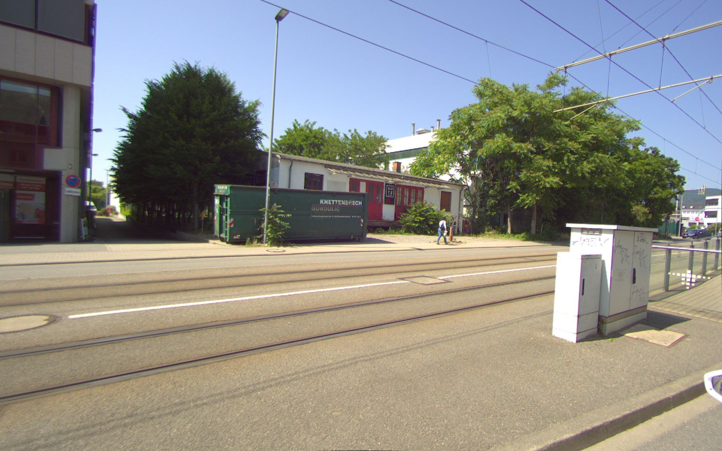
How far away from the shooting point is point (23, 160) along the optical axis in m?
16.5

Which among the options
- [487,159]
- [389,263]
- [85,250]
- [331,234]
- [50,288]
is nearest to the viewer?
[50,288]

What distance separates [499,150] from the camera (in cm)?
3059

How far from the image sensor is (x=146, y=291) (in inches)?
235

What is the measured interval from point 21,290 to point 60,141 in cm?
1468

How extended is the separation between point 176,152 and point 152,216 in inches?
971

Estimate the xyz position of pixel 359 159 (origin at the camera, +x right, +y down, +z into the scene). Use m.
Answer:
(-0.52, -7.61, 42.51)

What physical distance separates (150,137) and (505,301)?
2020cm

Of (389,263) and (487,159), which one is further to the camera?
(487,159)

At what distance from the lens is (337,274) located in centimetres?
829

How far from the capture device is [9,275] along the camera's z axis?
24.4ft

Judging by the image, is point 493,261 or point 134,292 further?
point 493,261

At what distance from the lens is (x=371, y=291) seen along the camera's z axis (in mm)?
6532

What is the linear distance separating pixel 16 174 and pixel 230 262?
1837 centimetres

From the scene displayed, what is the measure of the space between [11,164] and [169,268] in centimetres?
1429

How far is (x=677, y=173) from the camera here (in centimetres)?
4882

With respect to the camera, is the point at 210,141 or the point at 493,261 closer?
the point at 493,261

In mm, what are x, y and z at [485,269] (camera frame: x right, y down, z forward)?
(3202, 1045, 9752)

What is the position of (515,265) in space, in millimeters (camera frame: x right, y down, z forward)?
(4508, 1051, 11019)

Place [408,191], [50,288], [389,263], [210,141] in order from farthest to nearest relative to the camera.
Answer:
[408,191]
[210,141]
[389,263]
[50,288]

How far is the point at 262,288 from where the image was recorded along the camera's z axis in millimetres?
6377

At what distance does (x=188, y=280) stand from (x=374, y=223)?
18.6 m

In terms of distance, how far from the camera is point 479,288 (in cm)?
728
